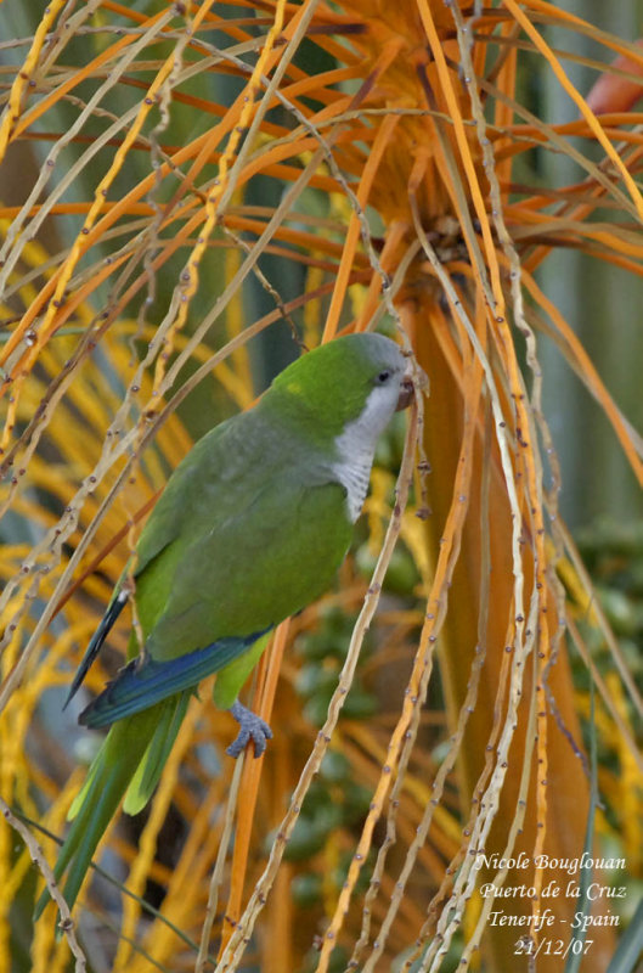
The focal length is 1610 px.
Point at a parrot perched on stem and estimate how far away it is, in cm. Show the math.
Pixel: (231, 568)
Edges: (37, 914), (372, 335)
Size in pixels = √((372 - 37)² + (914 - 335)²) = 669 px
Actual size ≈ 28.0 cm
Distance from the camera = focal length · actual size / size in pixels = 1610 · 28.0 / 669 = 67.4 cm
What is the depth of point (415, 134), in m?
0.668
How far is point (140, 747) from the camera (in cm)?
68.6
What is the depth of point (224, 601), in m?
0.658
